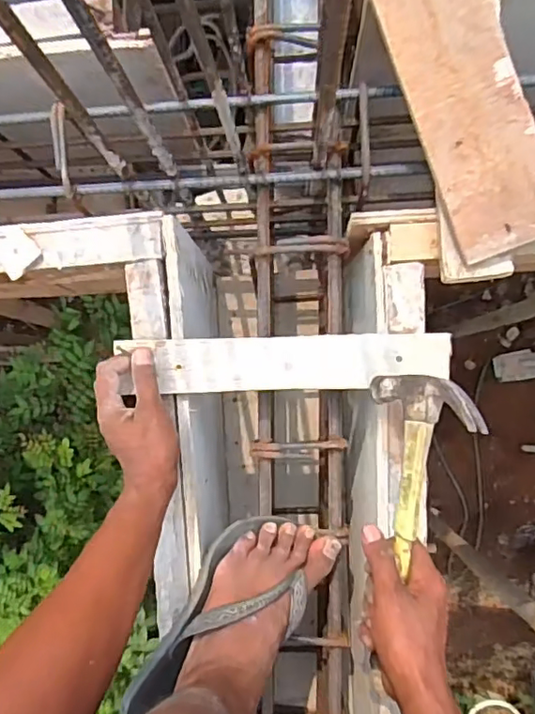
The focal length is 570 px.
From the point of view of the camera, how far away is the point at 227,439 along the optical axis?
2.862 ft

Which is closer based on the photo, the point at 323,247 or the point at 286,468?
the point at 323,247

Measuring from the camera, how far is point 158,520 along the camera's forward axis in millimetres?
491

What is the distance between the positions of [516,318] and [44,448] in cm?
179.9

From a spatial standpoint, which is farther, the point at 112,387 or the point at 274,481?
the point at 274,481

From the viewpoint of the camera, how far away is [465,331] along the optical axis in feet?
8.719

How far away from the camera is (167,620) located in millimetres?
585

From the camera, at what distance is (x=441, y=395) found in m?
0.498

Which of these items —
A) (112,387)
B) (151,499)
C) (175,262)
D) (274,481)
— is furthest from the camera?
(274,481)

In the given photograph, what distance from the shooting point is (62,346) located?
2087mm

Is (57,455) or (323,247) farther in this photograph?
(57,455)

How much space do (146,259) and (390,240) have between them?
251 millimetres

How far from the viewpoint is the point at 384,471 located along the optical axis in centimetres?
59.0

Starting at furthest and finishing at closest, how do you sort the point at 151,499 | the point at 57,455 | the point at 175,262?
1. the point at 57,455
2. the point at 175,262
3. the point at 151,499

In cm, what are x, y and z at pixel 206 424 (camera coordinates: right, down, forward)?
(-7.9, 8.9, 72.0)

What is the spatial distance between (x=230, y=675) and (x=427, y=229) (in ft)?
1.508

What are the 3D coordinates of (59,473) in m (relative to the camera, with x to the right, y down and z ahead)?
(-0.700, 0.395, 1.835)

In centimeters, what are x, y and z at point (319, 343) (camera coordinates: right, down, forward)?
(5.2, -1.0, 58.9)

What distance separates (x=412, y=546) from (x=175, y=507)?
0.247 metres

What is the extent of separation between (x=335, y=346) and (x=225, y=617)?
0.294 m

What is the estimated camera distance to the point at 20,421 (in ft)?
6.542

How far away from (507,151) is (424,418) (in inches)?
10.11

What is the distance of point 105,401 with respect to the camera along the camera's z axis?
543 mm
